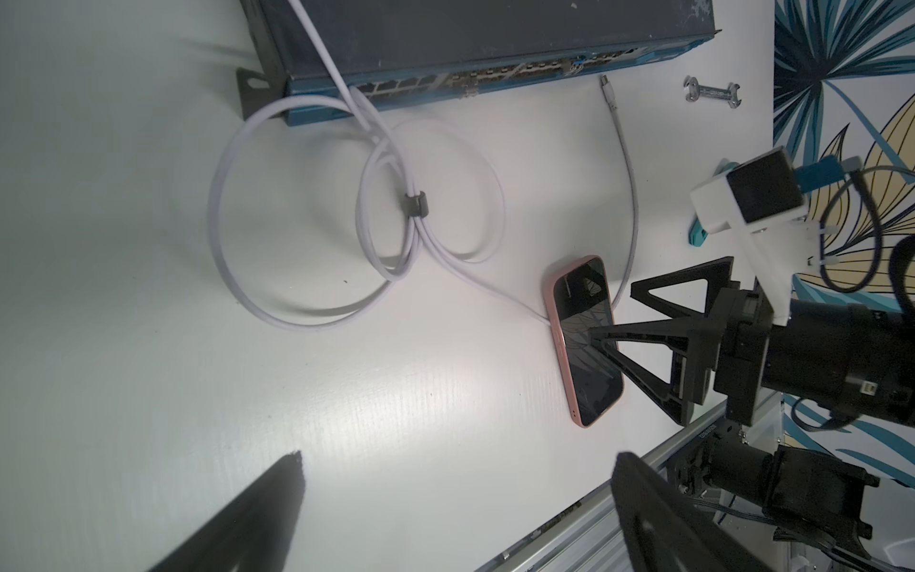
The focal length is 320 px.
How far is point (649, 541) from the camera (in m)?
0.080
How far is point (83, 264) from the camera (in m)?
0.146
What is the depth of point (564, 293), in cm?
29.0
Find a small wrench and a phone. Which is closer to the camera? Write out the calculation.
Small wrench: pixel (697, 90), depth: about 40.6 cm
Phone: pixel (576, 294), depth: about 29.9 cm
Comparison: 29.9 < 40.6
Closer: phone
